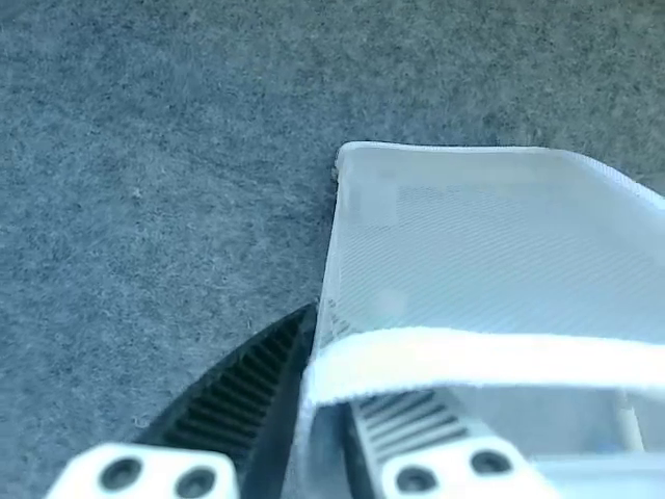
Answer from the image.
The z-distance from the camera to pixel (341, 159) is 275 mm.
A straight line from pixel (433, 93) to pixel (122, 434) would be 265 mm long.
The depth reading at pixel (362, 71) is 279 mm.
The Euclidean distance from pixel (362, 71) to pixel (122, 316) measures 200 mm.
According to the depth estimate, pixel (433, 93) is 278 mm from the camera.
